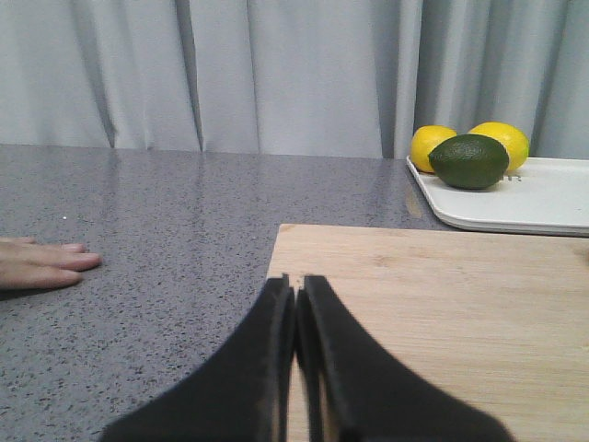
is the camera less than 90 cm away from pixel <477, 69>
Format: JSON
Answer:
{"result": true}
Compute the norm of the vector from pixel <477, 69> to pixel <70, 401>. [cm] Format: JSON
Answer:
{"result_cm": 67.6}
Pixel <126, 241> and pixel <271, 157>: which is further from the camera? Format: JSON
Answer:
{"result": "pixel <271, 157>"}
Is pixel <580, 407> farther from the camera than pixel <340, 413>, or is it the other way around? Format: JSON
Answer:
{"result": "pixel <580, 407>"}
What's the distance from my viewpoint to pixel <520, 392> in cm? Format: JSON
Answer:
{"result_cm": 21.1}
